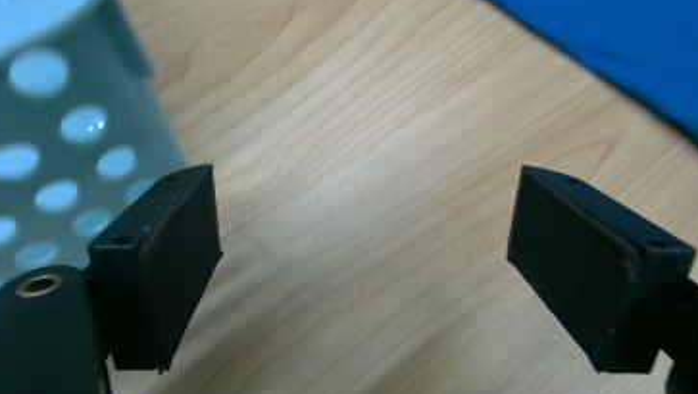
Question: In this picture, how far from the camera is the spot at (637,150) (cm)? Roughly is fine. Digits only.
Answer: 15

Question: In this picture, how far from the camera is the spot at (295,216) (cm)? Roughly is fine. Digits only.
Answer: 14

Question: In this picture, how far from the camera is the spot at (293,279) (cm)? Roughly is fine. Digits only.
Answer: 13

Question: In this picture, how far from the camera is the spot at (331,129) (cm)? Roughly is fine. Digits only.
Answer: 15

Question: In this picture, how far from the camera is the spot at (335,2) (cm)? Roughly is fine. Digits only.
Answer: 18

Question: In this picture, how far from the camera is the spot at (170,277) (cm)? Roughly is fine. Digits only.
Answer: 7

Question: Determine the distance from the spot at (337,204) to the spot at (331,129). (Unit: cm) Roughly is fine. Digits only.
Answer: 3

